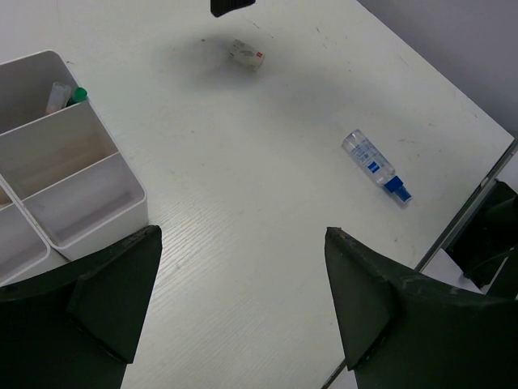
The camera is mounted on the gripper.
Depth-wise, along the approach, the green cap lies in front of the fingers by 17.1 cm.
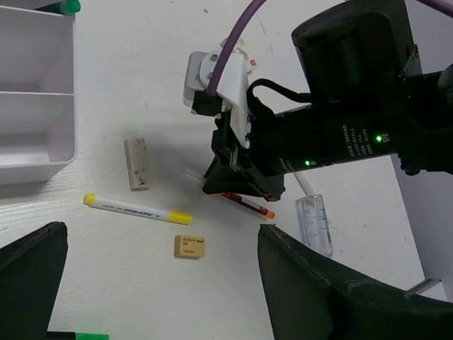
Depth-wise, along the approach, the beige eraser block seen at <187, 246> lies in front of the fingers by 12.1 cm.
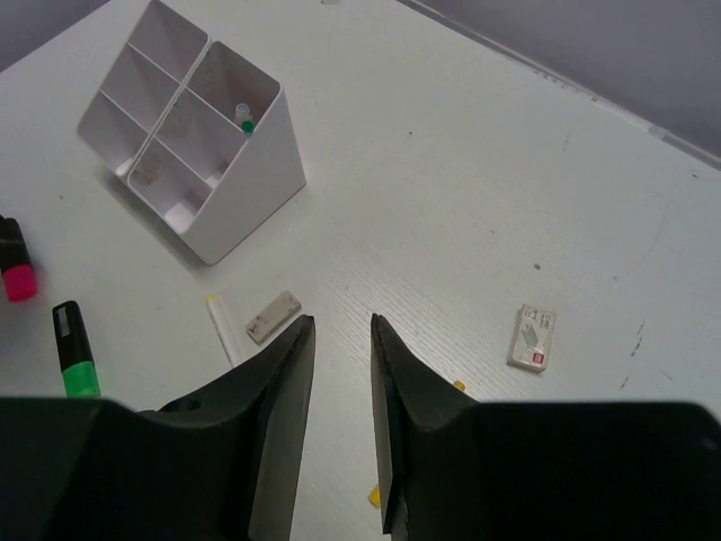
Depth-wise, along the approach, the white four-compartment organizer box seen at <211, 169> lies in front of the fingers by 32.1 cm.
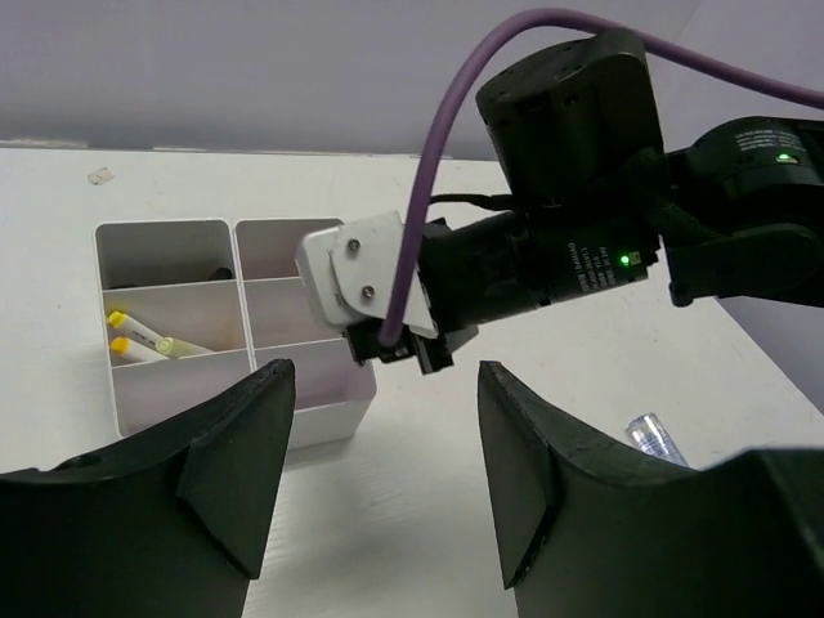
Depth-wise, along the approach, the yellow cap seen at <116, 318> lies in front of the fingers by 14.4 cm.
